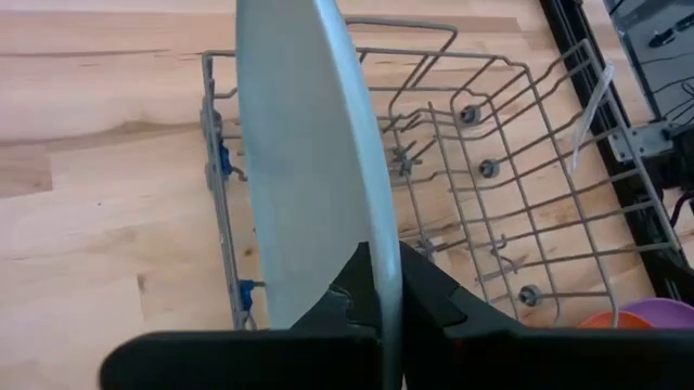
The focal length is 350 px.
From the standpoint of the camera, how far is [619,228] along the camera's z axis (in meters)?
0.496

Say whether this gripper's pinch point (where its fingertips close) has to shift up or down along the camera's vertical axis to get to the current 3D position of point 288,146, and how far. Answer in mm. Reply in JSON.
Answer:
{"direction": "up", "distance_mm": 42}

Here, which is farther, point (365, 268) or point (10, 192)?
point (10, 192)

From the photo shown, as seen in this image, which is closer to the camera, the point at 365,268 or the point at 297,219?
the point at 365,268

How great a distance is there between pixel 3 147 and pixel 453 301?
15.05 inches

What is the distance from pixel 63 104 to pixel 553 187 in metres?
0.557

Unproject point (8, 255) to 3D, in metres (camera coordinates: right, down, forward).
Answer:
(-0.270, 0.045, 0.275)

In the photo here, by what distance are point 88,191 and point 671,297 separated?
2.323 feet

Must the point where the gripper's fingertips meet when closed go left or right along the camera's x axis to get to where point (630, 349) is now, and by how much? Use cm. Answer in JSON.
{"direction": "right", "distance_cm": 1.9}

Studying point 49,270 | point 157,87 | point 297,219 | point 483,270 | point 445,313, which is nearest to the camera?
point 445,313

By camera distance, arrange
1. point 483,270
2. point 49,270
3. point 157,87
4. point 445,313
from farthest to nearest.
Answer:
point 483,270
point 157,87
point 49,270
point 445,313

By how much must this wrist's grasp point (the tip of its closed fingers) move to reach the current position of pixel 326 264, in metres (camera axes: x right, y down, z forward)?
(-0.019, 0.007, 0.026)

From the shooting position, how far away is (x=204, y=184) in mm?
333

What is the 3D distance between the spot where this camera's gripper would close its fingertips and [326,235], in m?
0.030

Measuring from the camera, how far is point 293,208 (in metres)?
0.162

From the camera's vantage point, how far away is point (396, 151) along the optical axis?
1.318 ft

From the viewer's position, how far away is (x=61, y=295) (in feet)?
0.922

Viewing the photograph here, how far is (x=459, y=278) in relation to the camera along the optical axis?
0.399 metres

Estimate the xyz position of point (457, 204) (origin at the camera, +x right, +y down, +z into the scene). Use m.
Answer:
(0.126, 0.007, 0.413)

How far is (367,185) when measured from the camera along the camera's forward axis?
76 millimetres

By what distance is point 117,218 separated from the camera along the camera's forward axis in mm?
304

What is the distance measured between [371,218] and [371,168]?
0.011 metres

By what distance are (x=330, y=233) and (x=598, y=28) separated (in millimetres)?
657

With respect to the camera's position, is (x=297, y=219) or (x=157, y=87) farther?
(x=157, y=87)

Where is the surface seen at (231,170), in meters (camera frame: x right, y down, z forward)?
(-0.109, -0.026, 0.323)

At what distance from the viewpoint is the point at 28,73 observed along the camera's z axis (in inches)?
11.99

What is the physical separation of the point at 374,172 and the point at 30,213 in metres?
0.339
